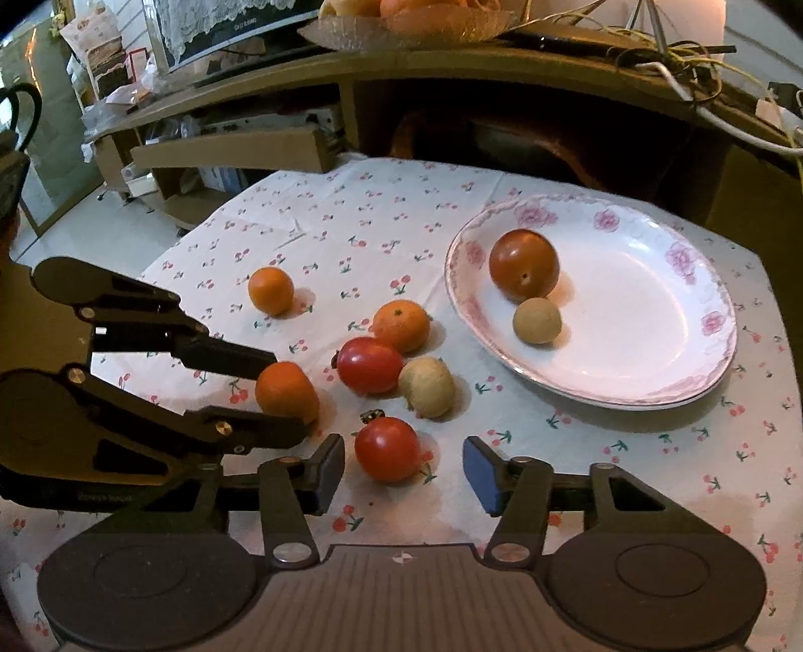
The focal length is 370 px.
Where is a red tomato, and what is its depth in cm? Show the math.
Pixel: (386, 447)
Opposite edges: (357, 459), (417, 439)
Size in pixels = √((417 - 357)² + (459 - 439)²) = 63 px
True size ≈ 2.6 cm
Distance from the camera = focal length × true size / size in pixels = 370 × 2.6 / 63 = 15.3 cm
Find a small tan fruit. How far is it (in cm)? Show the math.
Pixel: (425, 381)
Opposite edges: (413, 359), (442, 414)
Size in pixels = √((442 - 413)² + (414 - 359)²) = 62 px
True size ≈ 3.0 cm
Distance from the camera = focal length × true size / size in pixels = 370 × 3.0 / 62 = 17.9 cm
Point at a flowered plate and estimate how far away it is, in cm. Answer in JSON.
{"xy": [648, 338], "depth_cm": 18.4}
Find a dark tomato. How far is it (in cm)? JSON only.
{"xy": [522, 263], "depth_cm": 19.2}
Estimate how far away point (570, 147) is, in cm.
31.5
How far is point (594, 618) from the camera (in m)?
0.036
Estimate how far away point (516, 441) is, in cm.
16.8
